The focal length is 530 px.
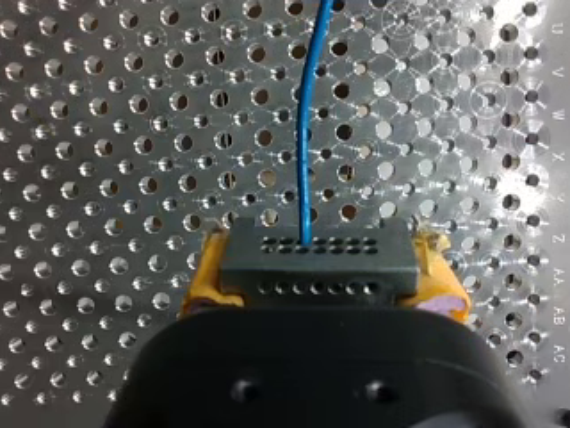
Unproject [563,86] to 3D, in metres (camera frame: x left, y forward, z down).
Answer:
(-0.137, 0.258, -0.063)

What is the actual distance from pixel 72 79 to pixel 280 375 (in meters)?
0.25

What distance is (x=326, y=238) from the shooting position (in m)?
0.12

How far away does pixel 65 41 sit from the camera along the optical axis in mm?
278

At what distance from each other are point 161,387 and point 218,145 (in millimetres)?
209

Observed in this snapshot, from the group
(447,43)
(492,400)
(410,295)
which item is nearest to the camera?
(492,400)

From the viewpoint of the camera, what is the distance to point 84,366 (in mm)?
294

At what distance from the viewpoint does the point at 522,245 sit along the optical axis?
0.27m

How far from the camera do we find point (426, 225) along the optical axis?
0.886 feet

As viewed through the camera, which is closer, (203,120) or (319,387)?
(319,387)

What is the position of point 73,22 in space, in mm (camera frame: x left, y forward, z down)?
(104, 277, -95)

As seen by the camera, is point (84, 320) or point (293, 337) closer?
point (293, 337)

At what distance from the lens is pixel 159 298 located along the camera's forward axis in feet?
0.94

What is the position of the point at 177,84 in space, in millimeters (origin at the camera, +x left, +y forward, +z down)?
(53, 273, -64)

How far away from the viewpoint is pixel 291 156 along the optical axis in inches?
10.72

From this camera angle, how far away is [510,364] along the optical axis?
28.1 cm

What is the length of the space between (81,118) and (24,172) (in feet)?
0.14

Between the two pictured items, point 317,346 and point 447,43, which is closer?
point 317,346

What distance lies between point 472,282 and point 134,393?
0.24m

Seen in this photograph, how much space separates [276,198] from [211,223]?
0.04m

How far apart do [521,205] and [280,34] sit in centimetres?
14.9

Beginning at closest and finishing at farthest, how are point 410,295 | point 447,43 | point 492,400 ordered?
point 492,400
point 410,295
point 447,43

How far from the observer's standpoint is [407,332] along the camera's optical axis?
82 millimetres
